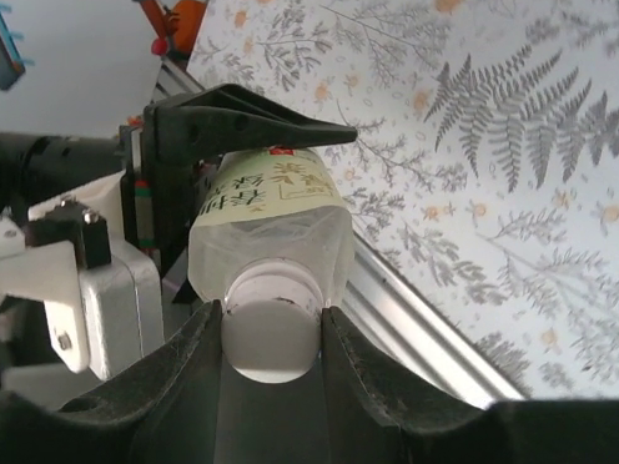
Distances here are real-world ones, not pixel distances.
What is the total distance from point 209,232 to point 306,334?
5.6 cm

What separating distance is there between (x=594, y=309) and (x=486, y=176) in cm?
12.2

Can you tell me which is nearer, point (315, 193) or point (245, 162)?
point (315, 193)

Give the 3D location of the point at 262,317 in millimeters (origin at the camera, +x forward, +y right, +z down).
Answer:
(133, -13, 23)

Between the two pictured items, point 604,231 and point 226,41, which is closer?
point 604,231

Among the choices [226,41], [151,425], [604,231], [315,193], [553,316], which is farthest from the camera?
[226,41]

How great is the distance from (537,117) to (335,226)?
0.840 ft

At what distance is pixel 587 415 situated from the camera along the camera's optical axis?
3.4 cm

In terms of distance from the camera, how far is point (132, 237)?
0.20m

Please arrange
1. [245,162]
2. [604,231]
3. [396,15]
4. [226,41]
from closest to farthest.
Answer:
[245,162] → [604,231] → [396,15] → [226,41]

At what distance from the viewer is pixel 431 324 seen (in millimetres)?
429

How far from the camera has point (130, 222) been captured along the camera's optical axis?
198mm

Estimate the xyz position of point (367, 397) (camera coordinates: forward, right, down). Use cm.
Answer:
(7.9, 0.9, 2.7)

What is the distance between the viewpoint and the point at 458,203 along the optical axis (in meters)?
0.41

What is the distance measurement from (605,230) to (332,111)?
0.27 metres

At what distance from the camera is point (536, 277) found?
369mm

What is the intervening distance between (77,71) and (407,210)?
494 mm

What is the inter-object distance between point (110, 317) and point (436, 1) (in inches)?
15.08

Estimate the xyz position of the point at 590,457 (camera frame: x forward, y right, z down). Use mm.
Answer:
(33, 18, 15)

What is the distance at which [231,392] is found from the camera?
629mm

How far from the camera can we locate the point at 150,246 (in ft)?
0.68

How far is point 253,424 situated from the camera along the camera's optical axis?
1.962ft

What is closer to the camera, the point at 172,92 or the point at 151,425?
the point at 151,425
